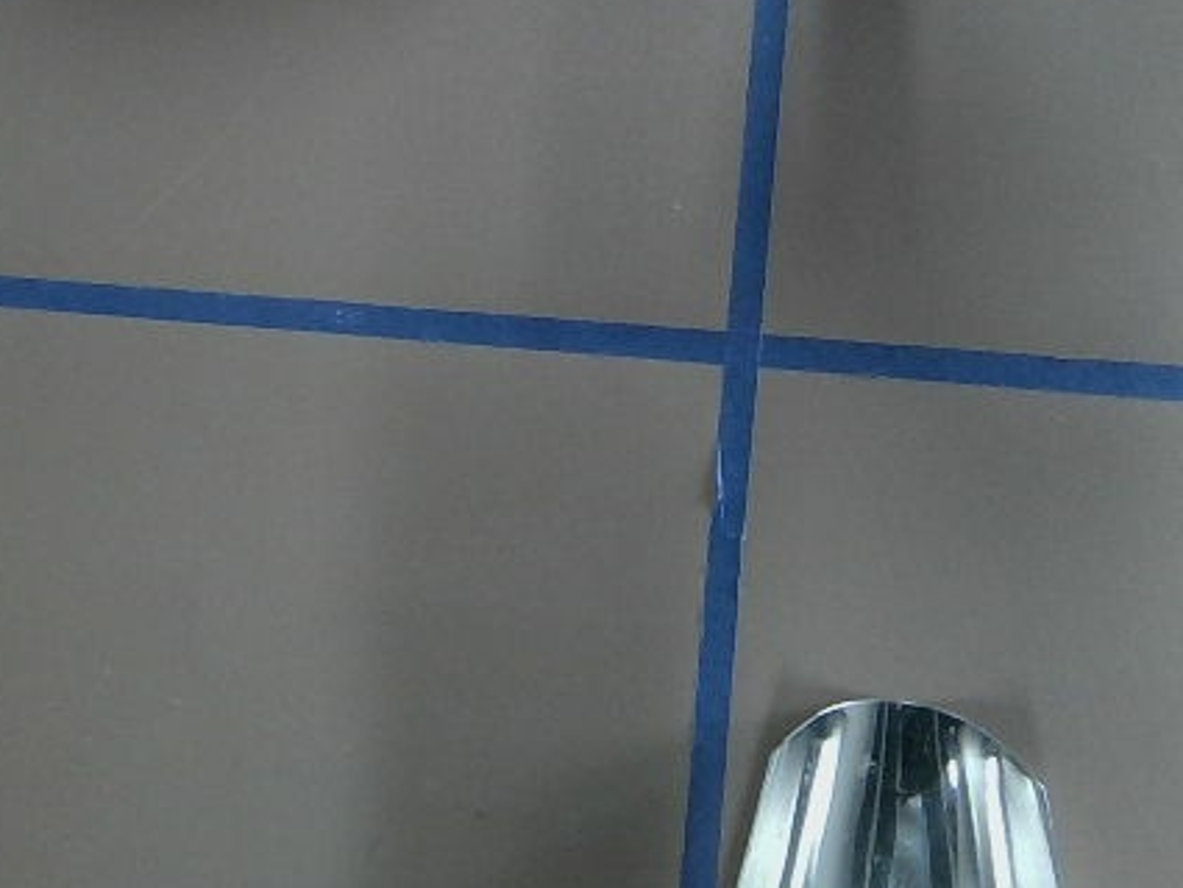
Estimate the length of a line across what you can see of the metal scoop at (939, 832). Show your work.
Physical size ~ 7.6 cm
Edges: (752, 832), (1047, 832)
Size in pixels = 1047 - 752 = 295 px
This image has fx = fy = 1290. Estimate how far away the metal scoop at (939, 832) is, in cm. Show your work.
Distance = focal length * physical size / size in pixels = 1290 * 7.6 / 295 = 33.2 cm
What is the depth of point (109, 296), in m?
0.405
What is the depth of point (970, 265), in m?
0.373
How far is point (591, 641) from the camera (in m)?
0.371
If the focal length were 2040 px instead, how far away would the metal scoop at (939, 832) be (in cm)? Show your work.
Distance = focal length * physical size / size in pixels = 2040 * 7.6 / 295 = 52.6 cm
